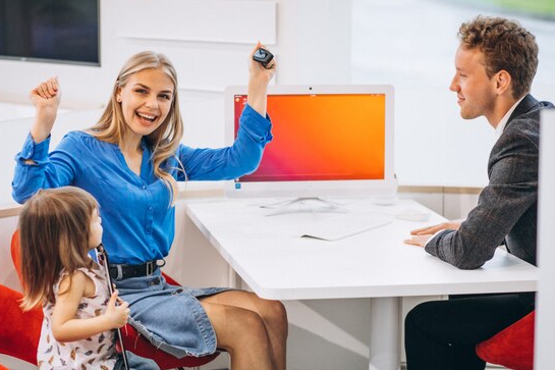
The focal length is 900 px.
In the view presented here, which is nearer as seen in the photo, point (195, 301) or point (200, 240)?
point (195, 301)

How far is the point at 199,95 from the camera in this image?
15.6 feet

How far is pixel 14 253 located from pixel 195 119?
0.99 meters

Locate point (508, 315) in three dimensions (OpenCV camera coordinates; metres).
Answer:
(0.63, 0.35, 2.43)

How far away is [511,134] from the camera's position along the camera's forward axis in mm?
2274

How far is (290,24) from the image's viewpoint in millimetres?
4183

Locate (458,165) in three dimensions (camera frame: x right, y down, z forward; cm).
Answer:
(69, -7, 340)

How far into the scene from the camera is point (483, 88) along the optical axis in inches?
96.4

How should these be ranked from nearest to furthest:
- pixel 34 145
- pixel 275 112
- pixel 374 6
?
1. pixel 34 145
2. pixel 275 112
3. pixel 374 6

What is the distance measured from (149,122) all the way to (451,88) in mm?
870

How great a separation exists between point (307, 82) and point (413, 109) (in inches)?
31.3

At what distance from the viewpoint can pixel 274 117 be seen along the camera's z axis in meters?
2.99

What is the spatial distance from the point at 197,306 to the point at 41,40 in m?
3.99

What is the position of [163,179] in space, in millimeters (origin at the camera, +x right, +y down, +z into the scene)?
(-326, -15, 2563)

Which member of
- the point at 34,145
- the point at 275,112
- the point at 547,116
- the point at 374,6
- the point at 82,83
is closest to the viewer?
the point at 547,116

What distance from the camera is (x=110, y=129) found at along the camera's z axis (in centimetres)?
253

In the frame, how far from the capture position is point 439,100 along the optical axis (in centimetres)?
348

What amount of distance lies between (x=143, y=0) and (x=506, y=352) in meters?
3.20

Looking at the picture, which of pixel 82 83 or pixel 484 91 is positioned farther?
pixel 82 83

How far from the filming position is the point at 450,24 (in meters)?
14.1

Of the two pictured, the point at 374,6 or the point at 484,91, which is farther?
the point at 374,6

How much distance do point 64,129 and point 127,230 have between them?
74cm

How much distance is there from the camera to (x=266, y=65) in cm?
266
